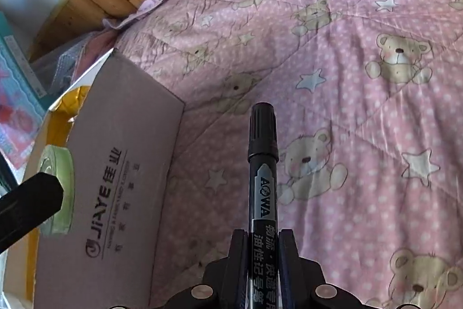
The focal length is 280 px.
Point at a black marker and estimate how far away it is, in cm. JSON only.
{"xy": [263, 141], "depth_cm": 14.0}
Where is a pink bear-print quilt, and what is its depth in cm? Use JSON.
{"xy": [431, 45], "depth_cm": 19.2}
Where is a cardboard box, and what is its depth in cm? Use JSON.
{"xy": [94, 268], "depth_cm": 20.1}
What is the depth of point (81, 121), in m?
0.21
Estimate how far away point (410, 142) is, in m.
0.17
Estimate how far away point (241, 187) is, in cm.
23.9
